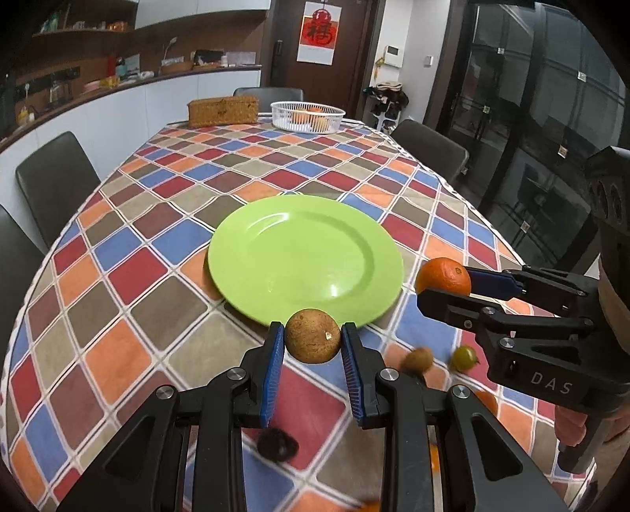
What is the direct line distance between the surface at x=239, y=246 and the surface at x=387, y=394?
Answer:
0.233 m.
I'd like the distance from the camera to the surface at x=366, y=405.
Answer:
0.070 m.
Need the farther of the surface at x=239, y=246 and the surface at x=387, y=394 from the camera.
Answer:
The surface at x=239, y=246.
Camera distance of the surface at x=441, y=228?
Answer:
0.386 m.
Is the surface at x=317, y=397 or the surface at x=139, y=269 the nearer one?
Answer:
The surface at x=317, y=397.
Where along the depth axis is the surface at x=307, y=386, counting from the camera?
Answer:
0.180 m.
